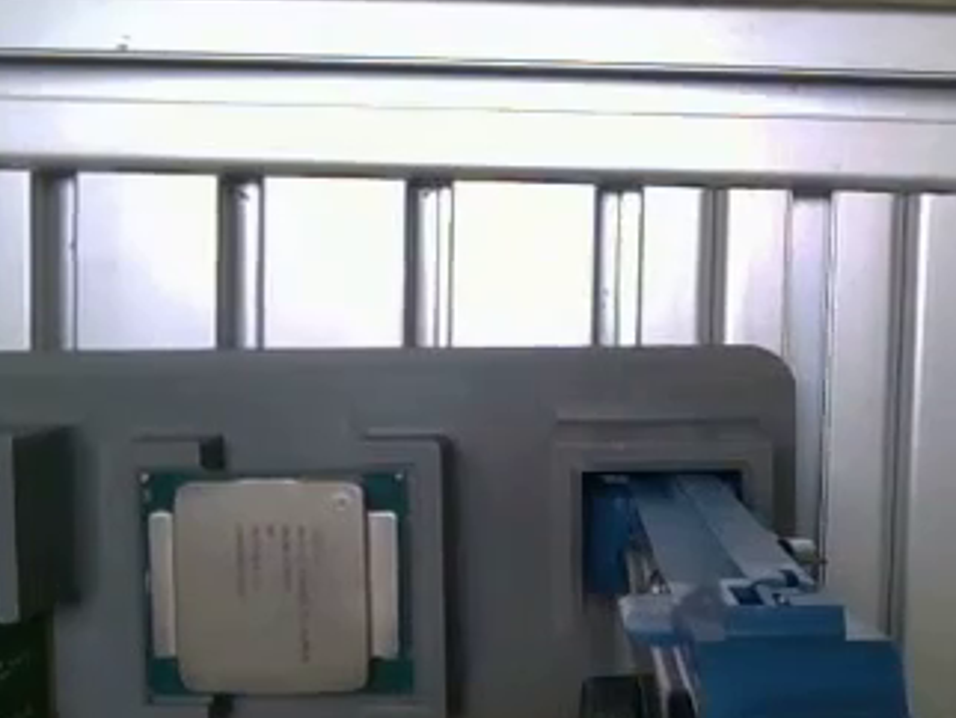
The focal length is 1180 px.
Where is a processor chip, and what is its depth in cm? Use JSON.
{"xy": [268, 550], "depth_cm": 22.6}
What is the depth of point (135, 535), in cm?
23.6
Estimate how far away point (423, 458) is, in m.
0.23
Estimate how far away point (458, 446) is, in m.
0.24
